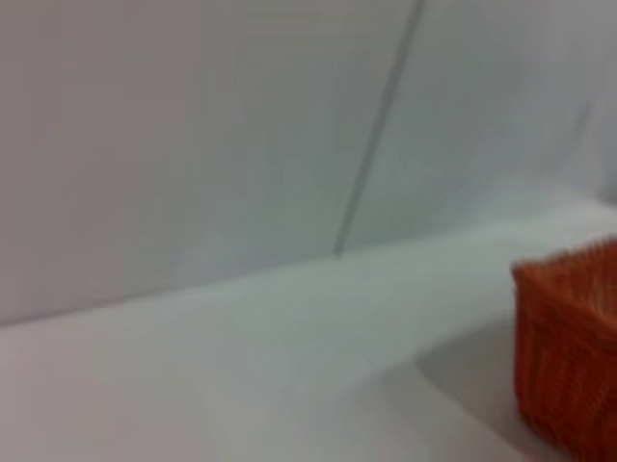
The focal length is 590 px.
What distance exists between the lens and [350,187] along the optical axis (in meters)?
0.524

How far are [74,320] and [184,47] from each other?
0.680ft

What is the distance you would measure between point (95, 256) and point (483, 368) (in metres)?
0.318

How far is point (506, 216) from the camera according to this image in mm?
743

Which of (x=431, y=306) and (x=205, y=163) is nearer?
(x=205, y=163)

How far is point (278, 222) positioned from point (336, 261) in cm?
11.7

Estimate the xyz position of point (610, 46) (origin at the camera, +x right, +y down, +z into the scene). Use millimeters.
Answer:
(344, -209, 661)

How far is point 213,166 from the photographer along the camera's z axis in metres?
0.409

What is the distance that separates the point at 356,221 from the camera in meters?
0.561

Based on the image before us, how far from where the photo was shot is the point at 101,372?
0.384 meters

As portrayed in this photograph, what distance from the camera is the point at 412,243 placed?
25.87 inches

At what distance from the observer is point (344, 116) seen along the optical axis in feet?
1.517

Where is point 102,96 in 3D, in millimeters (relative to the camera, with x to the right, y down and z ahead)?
(-113, -78, 335)

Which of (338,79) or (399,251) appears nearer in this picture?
(338,79)

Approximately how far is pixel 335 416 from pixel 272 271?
16.8cm

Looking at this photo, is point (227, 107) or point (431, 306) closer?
point (227, 107)

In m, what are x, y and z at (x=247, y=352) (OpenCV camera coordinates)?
(-0.041, 0.089, 0.436)

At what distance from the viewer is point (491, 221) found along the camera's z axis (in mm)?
728

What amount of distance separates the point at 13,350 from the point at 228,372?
140mm

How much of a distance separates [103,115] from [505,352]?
38.4cm

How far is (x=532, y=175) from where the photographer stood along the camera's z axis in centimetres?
71.7

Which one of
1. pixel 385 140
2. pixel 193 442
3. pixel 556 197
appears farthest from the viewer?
pixel 556 197

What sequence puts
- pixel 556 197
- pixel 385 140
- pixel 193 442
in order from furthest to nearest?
pixel 556 197, pixel 385 140, pixel 193 442
